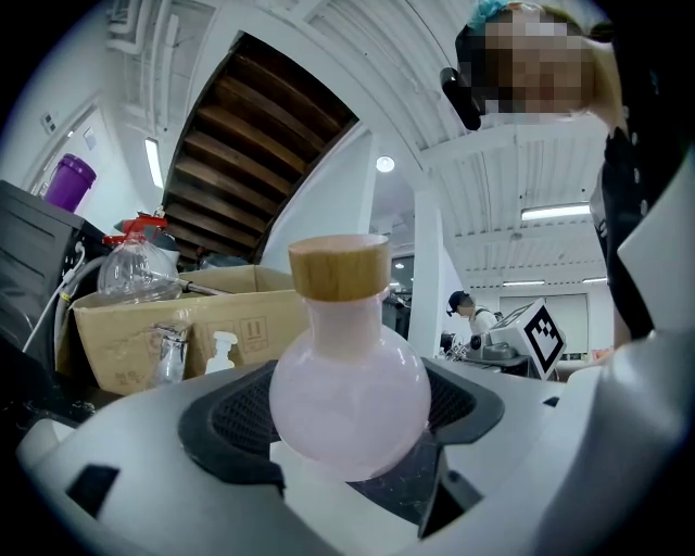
- How far does pixel [209, 226] lie from the point of view of this shot? [m] Answer in a sentence.
- Pixel [209, 226] sits about 1.61 m away.
- Any idea how far pixel [324, 160] is from pixel [318, 144]? [m] Tell me briefly.
- Roughly 0.40 m.
- How far away does pixel [279, 172] sit from the point where this was shot? [m] Answer in a sentence.
- It's 1.50 m away.
- Estimate the distance between the camera and pixel [351, 167]. [m] Tell me briefly.
- Depth: 1.23 m.
- What's the straight distance from pixel [351, 167] over to pixel [213, 343]? [m] Tell me briefly.
- Estimated: 1.48 m.
